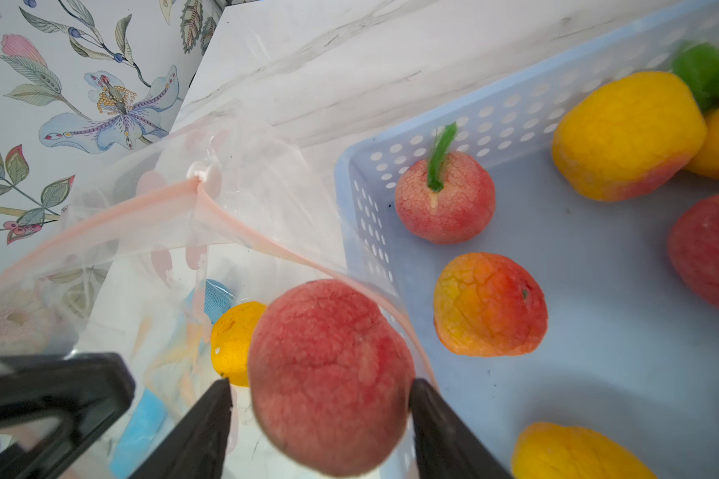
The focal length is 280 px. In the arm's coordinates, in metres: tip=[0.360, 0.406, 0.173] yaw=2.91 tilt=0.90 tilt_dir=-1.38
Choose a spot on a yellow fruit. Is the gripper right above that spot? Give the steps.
Yellow fruit: at (569, 463)
Where the gripper would land: (319, 398)
Gap right in the picture ≈ 0.084 m
Gap up in the picture ≈ -0.034 m
Picture right, in the arm's axes = (cos(yaw), sin(yaw)) = (cos(2.91), sin(2.91)) = (-0.973, 0.230)
Picture up, in the arm's axes = (-sin(yaw), cos(yaw)) = (-0.230, -0.973)
Move = gap right × picture right + gap up × picture up = 0.084 × (-0.973, 0.230) + (-0.034) × (-0.230, -0.973) = (-0.074, 0.052) m
Target = tip + move = (0.360, 0.406) + (-0.074, 0.052) = (0.286, 0.458) m
Distance to move = √((-0.074)² + 0.052²) = 0.090 m
Lined up (within 0.02 m)? 0.090 ≥ 0.02, so no
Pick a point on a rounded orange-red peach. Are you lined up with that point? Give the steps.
Rounded orange-red peach: at (448, 215)
Where the gripper would land: (319, 398)
Gap right in the picture ≈ 0.046 m
Gap up in the picture ≈ 0.093 m
Picture right, in the arm's axes = (cos(yaw), sin(yaw)) = (cos(2.91), sin(2.91)) = (-0.973, 0.230)
Picture up, in the arm's axes = (-sin(yaw), cos(yaw)) = (-0.230, -0.973)
Move = gap right × picture right + gap up × picture up = 0.046 × (-0.973, 0.230) + 0.093 × (-0.230, -0.973) = (-0.066, -0.080) m
Target = tip + move = (0.360, 0.406) + (-0.066, -0.080) = (0.294, 0.326) m
Distance to move = √((-0.066)² + (-0.080)²) = 0.104 m
Lined up (within 0.02 m)? 0.104 ≥ 0.02, so no
